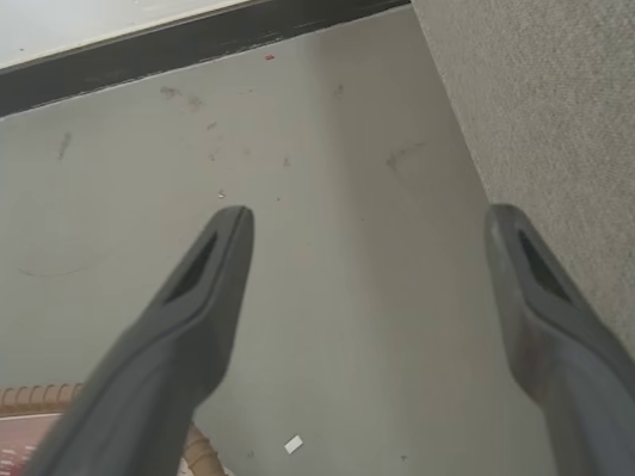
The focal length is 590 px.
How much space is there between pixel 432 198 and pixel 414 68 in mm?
131

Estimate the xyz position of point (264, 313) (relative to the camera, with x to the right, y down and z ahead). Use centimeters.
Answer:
(-3.7, 5.3, 43.6)

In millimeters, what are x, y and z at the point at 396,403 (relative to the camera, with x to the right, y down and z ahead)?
(52, 107, 381)

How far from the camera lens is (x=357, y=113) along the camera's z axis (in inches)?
19.33

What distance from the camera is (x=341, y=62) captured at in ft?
1.705

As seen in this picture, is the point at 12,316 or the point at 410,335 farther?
the point at 12,316

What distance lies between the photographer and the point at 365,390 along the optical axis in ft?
1.281

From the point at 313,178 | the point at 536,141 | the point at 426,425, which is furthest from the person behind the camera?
the point at 313,178

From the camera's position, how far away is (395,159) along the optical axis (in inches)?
18.20

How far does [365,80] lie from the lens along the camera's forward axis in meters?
0.503

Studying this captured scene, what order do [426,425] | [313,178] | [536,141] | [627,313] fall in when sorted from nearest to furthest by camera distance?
1. [627,313]
2. [536,141]
3. [426,425]
4. [313,178]

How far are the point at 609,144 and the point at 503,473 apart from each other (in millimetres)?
269

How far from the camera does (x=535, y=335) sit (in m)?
0.080

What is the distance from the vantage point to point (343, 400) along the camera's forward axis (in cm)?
39.2

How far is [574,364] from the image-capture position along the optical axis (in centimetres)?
7.3

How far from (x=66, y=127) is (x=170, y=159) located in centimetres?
12.3

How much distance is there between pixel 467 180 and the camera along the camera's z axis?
43.6cm

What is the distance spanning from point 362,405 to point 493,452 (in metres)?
0.088

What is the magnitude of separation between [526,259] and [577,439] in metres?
0.033

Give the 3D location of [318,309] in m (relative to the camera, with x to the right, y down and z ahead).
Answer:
(0.001, 0.050, 0.425)

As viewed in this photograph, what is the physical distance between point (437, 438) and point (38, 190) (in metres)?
0.405

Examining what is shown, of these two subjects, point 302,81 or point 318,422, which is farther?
point 302,81

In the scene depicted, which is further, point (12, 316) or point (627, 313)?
point (12, 316)
